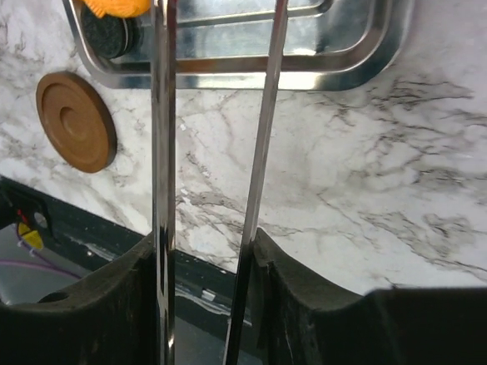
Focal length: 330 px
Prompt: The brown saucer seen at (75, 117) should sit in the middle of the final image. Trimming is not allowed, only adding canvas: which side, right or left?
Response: left

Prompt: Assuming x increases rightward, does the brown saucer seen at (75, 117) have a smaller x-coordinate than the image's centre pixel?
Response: yes

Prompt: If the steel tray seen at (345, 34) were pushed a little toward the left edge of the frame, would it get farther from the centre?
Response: no

